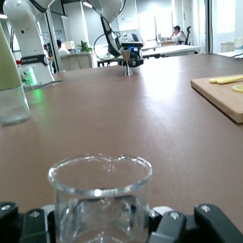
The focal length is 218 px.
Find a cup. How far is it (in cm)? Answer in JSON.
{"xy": [100, 196], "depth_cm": 11.6}
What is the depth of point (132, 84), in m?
0.781
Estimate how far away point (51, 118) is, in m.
0.513
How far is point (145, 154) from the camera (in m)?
0.292
